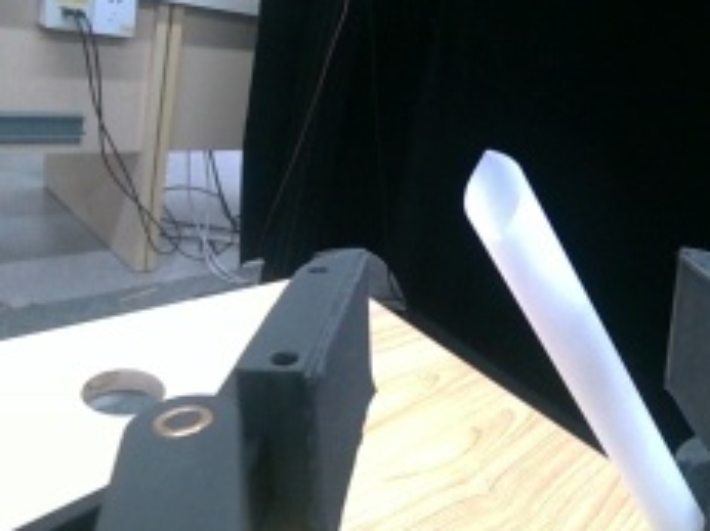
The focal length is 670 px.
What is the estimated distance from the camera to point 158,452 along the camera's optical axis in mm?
66

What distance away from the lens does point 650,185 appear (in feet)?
3.539

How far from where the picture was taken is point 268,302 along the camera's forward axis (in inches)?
23.42

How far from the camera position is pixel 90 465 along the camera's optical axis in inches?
15.66

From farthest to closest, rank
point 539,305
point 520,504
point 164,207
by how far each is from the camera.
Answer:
1. point 164,207
2. point 520,504
3. point 539,305

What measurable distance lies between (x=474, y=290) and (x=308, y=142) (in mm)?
479

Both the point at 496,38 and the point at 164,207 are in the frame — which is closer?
the point at 496,38

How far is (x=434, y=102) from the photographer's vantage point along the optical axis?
56.61 inches

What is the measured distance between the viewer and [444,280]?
1.481 metres

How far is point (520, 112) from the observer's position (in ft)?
4.148

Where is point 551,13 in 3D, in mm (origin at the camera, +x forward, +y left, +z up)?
(1180, -361, 462)

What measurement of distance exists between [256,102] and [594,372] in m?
1.378

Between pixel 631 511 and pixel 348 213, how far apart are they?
4.034 ft

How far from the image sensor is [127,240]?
5.795ft

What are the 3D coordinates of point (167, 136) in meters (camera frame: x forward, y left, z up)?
(1.638, 0.429, 0.302)

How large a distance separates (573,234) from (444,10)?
1.812ft

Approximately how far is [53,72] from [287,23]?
0.475 meters

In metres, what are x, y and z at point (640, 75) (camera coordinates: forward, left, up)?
(1.062, -0.480, 0.321)

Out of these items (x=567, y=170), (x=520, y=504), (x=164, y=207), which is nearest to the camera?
(x=520, y=504)

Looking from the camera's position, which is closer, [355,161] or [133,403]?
[133,403]

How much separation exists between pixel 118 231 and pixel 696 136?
1.385 meters

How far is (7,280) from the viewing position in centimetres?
160.1

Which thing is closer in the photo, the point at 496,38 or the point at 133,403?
the point at 133,403
